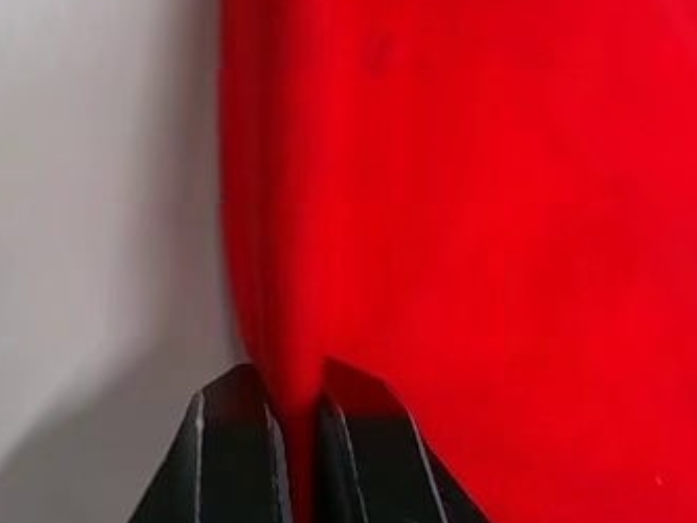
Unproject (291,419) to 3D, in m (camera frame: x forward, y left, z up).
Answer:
(0.083, 0.006, -0.016)

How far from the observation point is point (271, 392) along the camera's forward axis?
0.083 metres

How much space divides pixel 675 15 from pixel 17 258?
129 mm

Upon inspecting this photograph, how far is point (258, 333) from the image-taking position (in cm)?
9.5

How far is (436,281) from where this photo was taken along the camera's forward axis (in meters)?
0.114

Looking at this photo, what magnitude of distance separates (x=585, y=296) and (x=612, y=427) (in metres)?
0.019

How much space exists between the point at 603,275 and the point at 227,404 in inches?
2.82

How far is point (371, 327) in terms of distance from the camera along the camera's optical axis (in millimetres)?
107

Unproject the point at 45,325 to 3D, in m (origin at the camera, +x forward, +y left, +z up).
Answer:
(0.097, 0.037, -0.008)

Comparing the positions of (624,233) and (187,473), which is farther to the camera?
(624,233)

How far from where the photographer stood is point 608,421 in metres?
0.119

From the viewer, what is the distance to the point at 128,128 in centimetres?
11.1

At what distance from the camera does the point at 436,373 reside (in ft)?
0.358

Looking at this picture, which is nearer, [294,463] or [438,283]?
[294,463]

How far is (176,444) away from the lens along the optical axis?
2.92 inches

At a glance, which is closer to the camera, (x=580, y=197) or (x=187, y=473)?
(x=187, y=473)

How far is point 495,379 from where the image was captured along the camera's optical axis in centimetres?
11.3

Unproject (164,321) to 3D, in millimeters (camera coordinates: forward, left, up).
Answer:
(104, 24, -8)

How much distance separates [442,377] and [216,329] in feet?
0.099

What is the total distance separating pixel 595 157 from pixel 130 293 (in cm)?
7.9

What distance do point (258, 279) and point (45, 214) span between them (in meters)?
0.029
